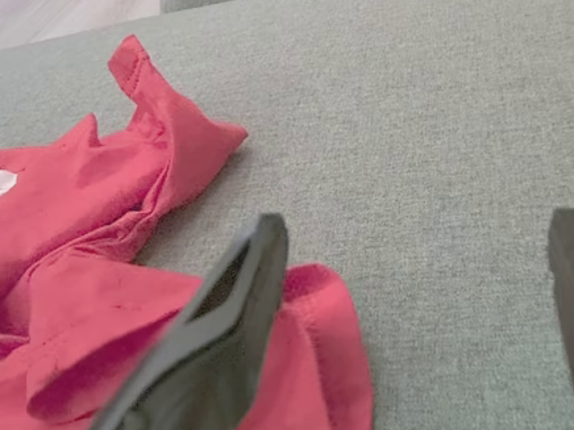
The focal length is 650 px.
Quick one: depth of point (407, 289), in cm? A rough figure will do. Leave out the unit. 22
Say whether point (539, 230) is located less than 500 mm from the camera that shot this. yes
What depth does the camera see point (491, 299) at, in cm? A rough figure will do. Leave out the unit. 20
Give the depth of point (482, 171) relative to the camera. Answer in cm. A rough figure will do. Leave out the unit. 24
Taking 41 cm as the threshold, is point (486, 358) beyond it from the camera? no
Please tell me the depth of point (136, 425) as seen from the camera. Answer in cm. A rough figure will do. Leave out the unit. 8
